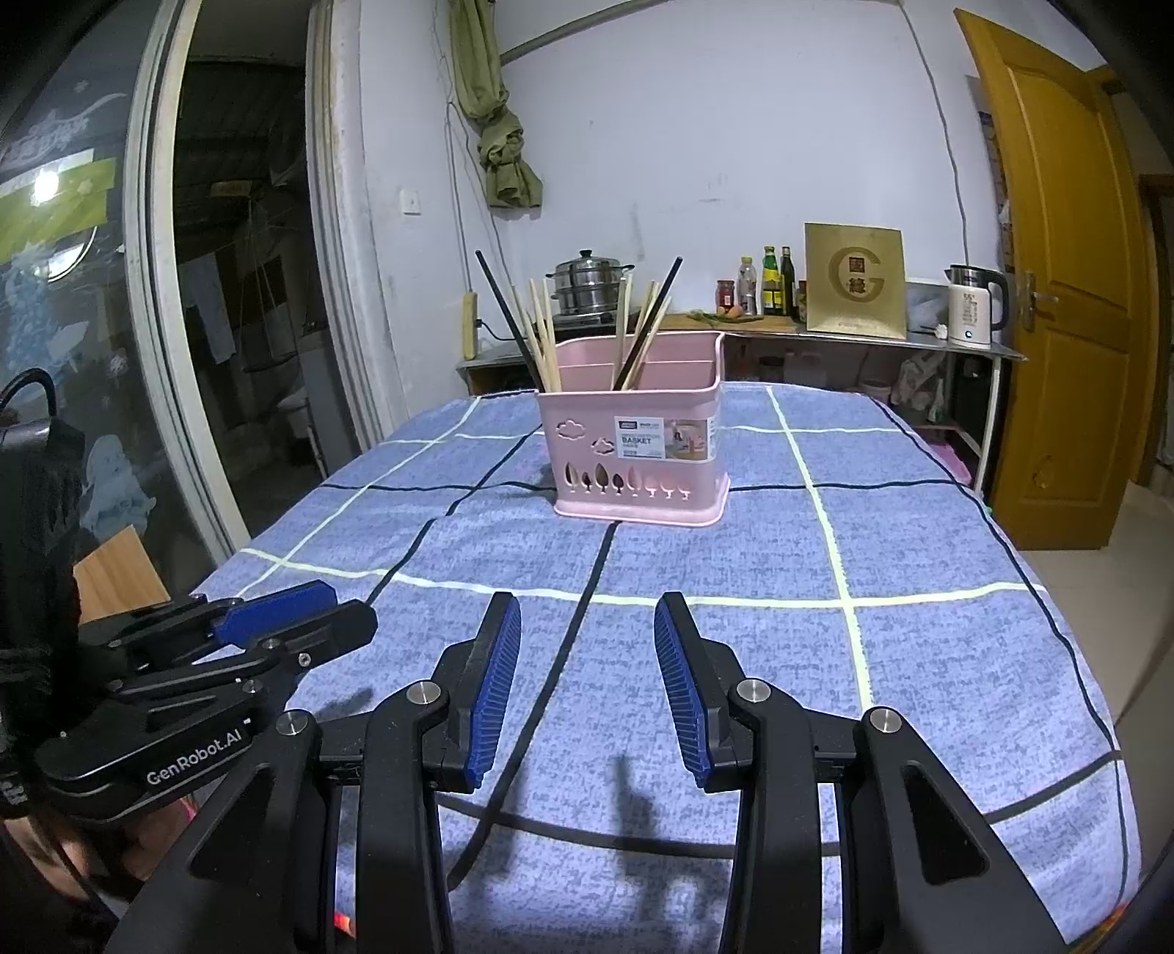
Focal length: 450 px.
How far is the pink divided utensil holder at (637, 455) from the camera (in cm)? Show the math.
True size ~ 14.0 cm
Opposite edges: (544, 434), (717, 427)
Size in pixels = sqrt((717 - 544)**2 + (434 - 427)**2) = 173 px
Depth = focal length * true size / size in pixels = 450 * 14.0 / 173 = 36.4 cm
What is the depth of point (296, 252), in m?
2.17
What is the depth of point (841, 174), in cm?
111.3
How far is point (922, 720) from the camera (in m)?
0.15
